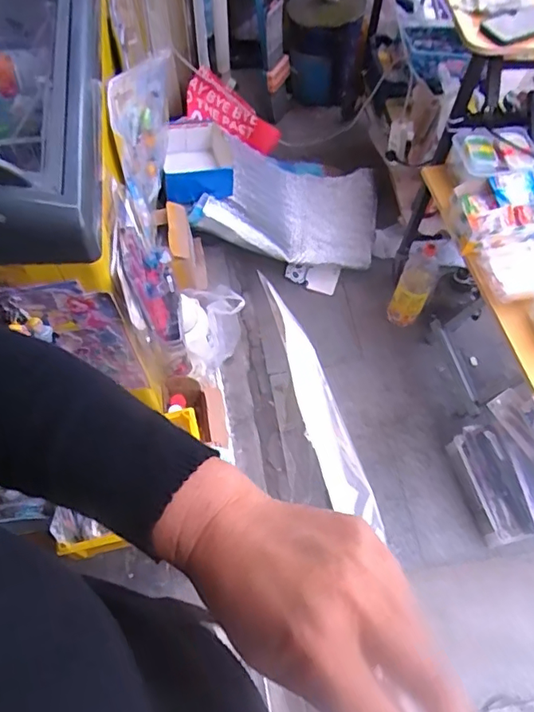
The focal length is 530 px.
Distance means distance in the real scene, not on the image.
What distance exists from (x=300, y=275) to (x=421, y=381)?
19.26 inches

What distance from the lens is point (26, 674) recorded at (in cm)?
32.5

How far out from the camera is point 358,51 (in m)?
1.787

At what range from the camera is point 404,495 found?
51.86 inches

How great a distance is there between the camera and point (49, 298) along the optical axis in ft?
2.384

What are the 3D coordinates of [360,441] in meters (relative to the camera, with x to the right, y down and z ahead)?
(0.239, 0.219, 1.342)

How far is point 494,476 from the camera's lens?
1.283 m

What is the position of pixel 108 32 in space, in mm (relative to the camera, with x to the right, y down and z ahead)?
(-320, -656, 1064)

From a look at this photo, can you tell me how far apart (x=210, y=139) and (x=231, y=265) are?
38.6 cm

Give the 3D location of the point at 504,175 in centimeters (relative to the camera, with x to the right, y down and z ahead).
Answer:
(49.0, -37.2, 108.1)

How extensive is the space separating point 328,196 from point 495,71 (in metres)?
0.646

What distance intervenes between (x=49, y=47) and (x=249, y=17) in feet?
4.097

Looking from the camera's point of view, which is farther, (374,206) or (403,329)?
(374,206)

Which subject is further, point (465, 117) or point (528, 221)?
point (465, 117)

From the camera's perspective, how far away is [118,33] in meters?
1.099

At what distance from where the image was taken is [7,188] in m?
0.620

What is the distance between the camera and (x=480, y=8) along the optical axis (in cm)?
101.1

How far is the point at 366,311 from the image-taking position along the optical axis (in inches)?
63.43

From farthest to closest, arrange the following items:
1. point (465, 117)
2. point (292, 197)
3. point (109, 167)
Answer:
point (292, 197) → point (465, 117) → point (109, 167)

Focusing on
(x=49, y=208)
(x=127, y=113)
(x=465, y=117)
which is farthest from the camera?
(x=465, y=117)

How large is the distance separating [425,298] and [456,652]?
891mm

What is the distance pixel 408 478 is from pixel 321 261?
0.700 meters

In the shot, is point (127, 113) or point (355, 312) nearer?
point (127, 113)
